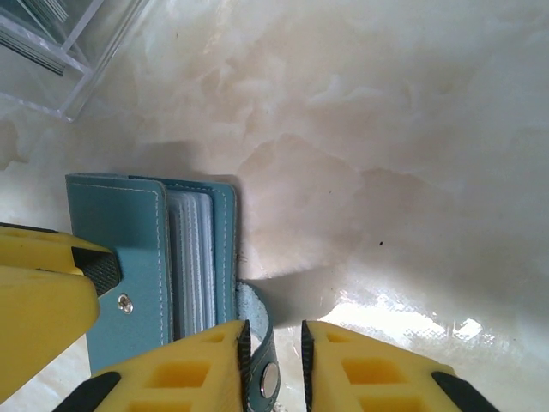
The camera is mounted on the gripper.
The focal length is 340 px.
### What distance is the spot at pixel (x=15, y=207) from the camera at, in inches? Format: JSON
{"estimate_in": 8.0}

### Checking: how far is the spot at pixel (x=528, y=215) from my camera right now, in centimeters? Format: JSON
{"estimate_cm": 9.2}

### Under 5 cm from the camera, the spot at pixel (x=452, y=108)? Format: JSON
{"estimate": false}

